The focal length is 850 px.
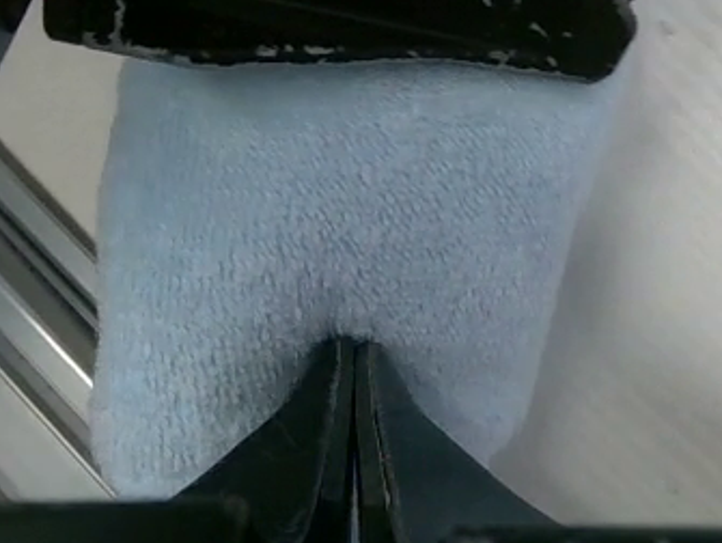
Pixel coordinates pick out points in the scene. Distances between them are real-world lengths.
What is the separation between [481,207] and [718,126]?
2.28 inches

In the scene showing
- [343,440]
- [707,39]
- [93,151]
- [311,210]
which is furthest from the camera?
[93,151]

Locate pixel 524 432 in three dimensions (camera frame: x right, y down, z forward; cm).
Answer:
(3.5, 3.5, 18.4)

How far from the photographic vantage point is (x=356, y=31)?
12.3 centimetres

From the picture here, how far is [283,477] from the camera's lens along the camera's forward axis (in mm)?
87

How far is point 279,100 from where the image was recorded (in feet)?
0.452

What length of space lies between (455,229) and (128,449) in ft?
0.221

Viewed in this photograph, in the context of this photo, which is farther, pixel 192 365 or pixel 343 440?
pixel 192 365

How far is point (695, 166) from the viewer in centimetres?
16.8

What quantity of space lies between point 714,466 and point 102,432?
0.395ft

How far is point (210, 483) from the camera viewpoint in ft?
0.281

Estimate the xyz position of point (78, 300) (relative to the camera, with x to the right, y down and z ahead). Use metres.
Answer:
(-0.072, 0.007, 0.217)

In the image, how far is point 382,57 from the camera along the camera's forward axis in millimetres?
126

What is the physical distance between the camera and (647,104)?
0.170 metres

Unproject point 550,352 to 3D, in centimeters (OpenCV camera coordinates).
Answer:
(4.0, 1.7, 18.0)

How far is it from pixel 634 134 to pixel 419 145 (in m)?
0.056

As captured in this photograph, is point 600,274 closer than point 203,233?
No

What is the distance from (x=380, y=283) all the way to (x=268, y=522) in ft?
0.238

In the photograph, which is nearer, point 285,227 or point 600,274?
point 285,227

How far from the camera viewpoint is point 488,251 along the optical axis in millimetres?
145

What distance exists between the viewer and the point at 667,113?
16.9 centimetres

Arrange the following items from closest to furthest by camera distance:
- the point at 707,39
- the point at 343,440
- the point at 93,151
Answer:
the point at 343,440
the point at 707,39
the point at 93,151
